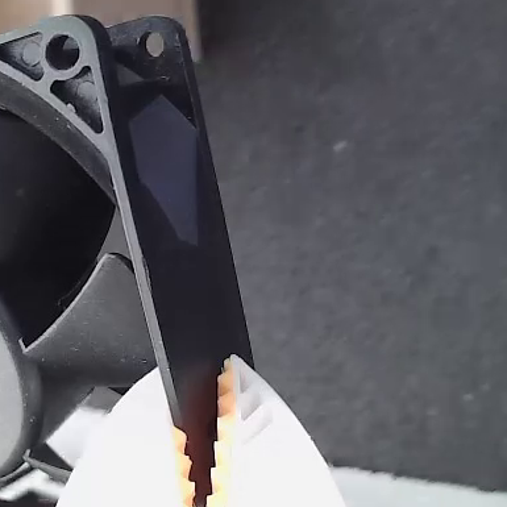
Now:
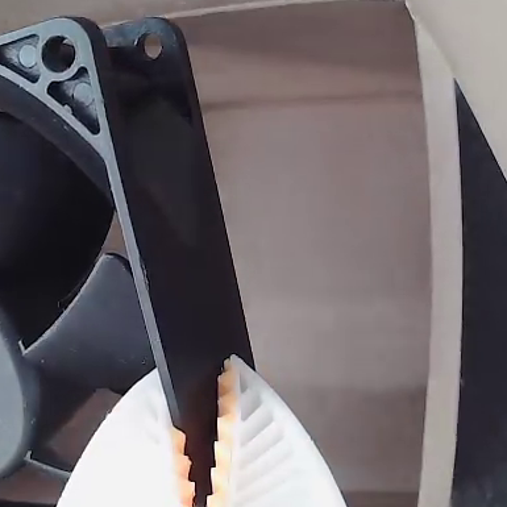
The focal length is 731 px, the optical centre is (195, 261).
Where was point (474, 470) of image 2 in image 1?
[225, 34]
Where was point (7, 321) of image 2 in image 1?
moved
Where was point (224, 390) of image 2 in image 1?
moved
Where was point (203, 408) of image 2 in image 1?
moved
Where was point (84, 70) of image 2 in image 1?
moved
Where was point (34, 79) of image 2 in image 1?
moved
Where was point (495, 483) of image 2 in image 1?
[243, 43]
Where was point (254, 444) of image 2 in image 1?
moved
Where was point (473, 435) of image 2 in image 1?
[221, 8]
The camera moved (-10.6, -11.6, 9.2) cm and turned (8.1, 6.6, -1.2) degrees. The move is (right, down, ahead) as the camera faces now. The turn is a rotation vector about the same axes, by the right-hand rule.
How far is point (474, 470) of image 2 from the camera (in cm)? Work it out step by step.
In image 1: (225, 34)
Lens distortion: too large to triangulate
Estimated depth ≈ 20.1 cm
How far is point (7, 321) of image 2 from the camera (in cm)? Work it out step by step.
In image 1: it moved, so can't triangulate
Estimated depth ≈ 14.1 cm
